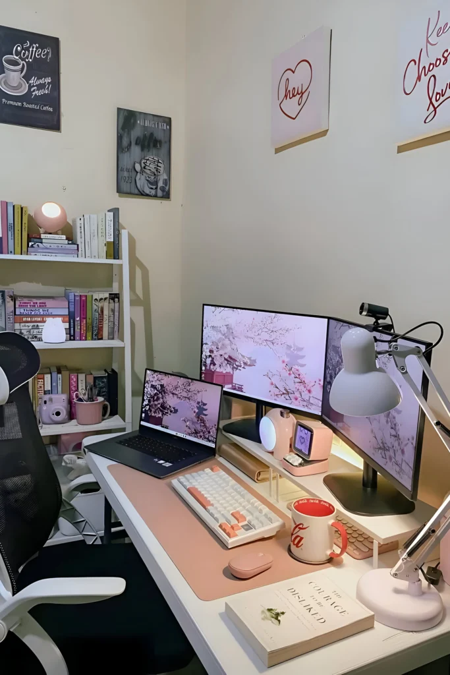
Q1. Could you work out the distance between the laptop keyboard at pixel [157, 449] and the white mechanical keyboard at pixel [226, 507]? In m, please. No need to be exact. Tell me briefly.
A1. Best guess: 0.4 meters.

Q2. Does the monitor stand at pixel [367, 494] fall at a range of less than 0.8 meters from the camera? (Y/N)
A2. N.

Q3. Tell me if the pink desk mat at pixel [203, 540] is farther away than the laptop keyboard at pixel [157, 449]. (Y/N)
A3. N.

